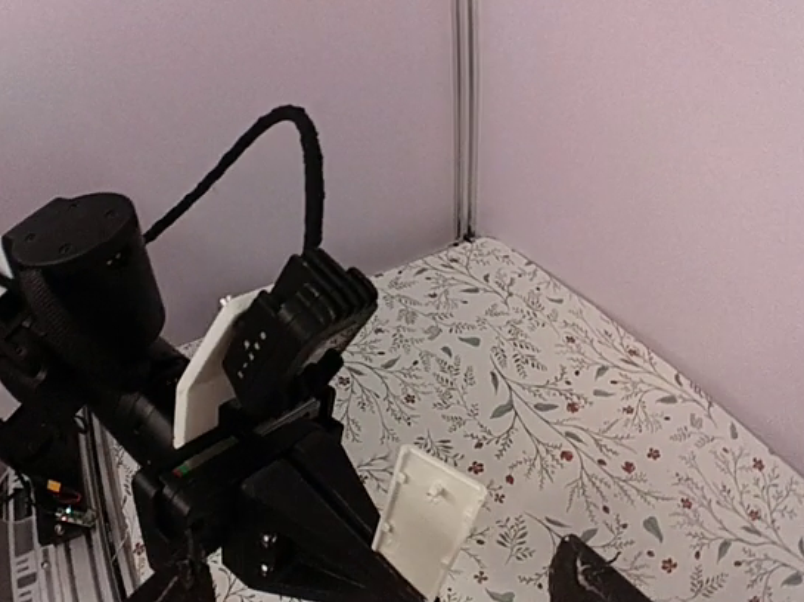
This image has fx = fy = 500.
Lining my fingers up with the plain white cover strip at column 432, row 508 takes a sideways move of 1.7 centimetres to the right.
The axial distance from the jaws to the plain white cover strip at column 432, row 508 is 4.4 centimetres.
